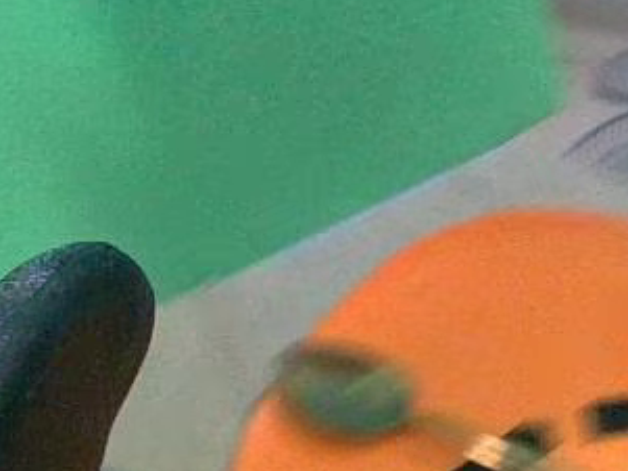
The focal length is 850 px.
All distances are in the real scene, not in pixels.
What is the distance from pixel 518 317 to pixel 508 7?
8.15 inches

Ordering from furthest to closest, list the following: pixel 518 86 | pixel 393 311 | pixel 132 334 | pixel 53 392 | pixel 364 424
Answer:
pixel 518 86 → pixel 393 311 → pixel 364 424 → pixel 132 334 → pixel 53 392

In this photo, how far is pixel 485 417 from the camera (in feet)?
0.992

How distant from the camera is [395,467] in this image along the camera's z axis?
0.298 metres

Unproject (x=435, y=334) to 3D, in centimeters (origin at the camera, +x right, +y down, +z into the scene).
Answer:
(5.0, 4.1, 35.1)

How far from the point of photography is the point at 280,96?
44.5 cm

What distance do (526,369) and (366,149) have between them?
7.53 inches

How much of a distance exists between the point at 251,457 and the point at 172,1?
0.221 meters

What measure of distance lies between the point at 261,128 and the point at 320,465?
19.9 centimetres

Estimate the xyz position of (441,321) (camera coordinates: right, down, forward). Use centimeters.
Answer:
(5.3, 3.7, 35.6)

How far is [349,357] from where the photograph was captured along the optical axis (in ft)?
1.117

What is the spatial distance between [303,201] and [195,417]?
0.148 meters

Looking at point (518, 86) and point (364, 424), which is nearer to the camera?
point (364, 424)

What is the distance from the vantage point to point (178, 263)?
45.8 centimetres

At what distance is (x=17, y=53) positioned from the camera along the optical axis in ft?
1.301

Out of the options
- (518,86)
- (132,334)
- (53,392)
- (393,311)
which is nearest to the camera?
(53,392)

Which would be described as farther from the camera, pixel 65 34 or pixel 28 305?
pixel 65 34

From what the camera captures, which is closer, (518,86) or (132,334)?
(132,334)

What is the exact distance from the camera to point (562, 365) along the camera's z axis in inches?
12.27

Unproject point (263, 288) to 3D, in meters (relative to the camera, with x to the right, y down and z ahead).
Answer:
(-0.026, 0.029, 0.450)

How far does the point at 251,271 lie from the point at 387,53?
13.9 centimetres

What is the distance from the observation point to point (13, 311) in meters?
0.076

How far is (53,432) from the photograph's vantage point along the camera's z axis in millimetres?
74
